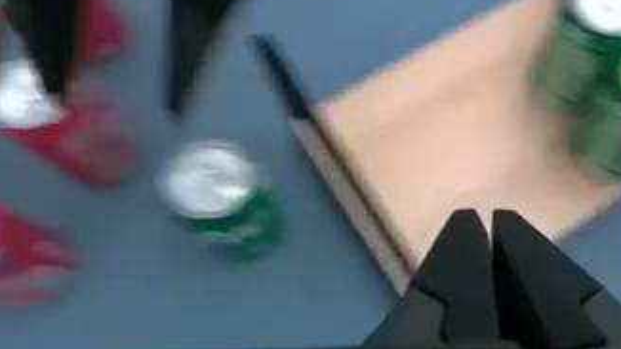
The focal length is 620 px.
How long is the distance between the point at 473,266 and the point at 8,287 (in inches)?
18.00

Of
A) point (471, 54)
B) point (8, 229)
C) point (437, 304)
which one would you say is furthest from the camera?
point (471, 54)

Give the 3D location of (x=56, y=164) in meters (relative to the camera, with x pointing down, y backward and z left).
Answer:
(-0.008, -0.505, 0.186)

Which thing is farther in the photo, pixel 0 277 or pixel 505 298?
pixel 0 277

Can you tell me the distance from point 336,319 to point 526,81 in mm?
253

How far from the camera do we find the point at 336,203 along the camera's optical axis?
536mm

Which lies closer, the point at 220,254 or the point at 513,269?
the point at 513,269

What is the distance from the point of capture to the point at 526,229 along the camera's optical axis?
89 millimetres

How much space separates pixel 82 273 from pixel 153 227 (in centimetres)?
6.2

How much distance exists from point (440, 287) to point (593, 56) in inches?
14.85

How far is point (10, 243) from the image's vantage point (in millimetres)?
454

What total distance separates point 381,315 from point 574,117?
22.4cm

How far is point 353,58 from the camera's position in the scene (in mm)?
577

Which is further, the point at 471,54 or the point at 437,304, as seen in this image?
the point at 471,54

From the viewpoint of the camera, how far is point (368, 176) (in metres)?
0.49

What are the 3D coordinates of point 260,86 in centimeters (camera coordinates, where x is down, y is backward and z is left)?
(-8.0, -57.8, 4.3)

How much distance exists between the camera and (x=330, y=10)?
0.60 m

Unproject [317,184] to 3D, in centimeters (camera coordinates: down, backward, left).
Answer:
(0.8, -54.3, -0.8)

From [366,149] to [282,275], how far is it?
0.12 meters

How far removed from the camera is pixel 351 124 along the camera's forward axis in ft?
1.67

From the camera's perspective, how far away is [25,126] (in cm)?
45.3

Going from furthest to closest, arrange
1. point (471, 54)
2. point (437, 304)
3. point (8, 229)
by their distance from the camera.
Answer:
point (471, 54)
point (8, 229)
point (437, 304)

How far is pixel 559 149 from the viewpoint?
48.1 centimetres
